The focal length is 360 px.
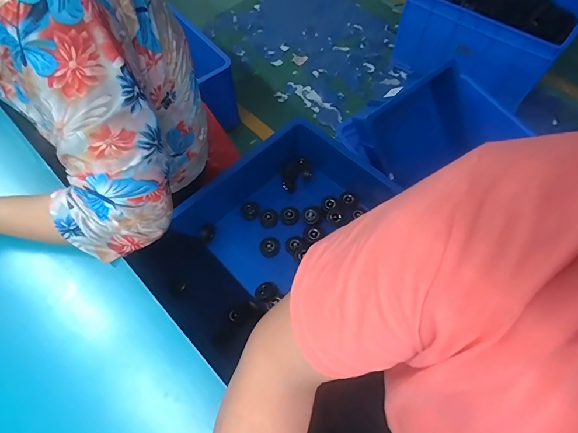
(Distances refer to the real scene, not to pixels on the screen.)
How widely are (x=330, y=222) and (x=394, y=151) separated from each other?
52.2cm

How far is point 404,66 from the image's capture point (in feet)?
7.029

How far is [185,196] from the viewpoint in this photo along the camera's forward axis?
81.2 centimetres

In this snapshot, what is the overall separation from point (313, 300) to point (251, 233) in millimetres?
520

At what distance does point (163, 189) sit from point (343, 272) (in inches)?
10.61

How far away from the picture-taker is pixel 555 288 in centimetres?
15.8

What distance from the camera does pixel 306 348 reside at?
0.277m

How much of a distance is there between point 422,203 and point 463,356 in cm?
8.6

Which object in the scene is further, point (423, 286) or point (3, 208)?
point (3, 208)

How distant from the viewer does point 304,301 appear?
10.92 inches

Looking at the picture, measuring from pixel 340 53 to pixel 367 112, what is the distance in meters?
1.351

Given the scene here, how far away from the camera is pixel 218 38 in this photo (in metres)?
2.216

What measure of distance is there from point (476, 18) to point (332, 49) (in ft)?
2.845

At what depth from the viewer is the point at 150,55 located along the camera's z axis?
477mm

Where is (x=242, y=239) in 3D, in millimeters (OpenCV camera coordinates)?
(-99, 49, 769)

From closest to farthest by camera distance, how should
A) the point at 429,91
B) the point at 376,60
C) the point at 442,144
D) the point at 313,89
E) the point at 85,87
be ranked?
1. the point at 85,87
2. the point at 429,91
3. the point at 442,144
4. the point at 313,89
5. the point at 376,60

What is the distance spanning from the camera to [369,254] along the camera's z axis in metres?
0.228

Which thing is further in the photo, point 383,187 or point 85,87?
point 383,187

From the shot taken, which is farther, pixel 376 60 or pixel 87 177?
pixel 376 60

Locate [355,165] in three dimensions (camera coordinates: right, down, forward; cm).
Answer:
(13.7, -10.5, 73.9)

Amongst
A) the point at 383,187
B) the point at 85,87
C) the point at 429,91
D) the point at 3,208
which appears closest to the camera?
the point at 85,87

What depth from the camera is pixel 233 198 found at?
0.785 metres

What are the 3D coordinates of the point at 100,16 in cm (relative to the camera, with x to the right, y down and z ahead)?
(-18.2, -19.4, 34.7)
